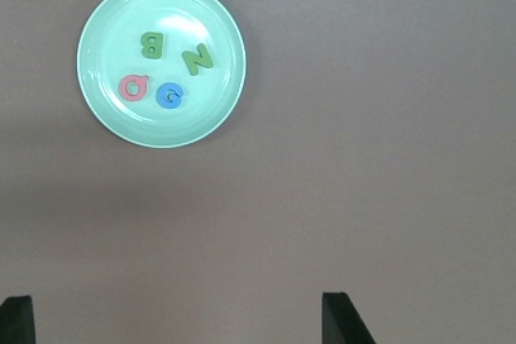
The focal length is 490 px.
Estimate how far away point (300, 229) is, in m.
0.634
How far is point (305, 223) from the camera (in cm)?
63.3
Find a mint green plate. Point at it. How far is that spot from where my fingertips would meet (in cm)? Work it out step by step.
Where the fingertips would meet: pixel (178, 302), depth ≈ 16.4 cm
Mint green plate: pixel (161, 47), depth ≈ 59.2 cm
Ahead = object depth - fingertip depth = 59.2 - 16.4 = 42.8 cm
Right of the fingertips ≈ -4.8 cm
Down from the fingertips ≈ -15.3 cm
Distance = √(ahead² + right² + down²) = √(42.8² + (-4.8)² + (-15.3)²) = 45.7 cm
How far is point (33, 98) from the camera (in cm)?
60.4
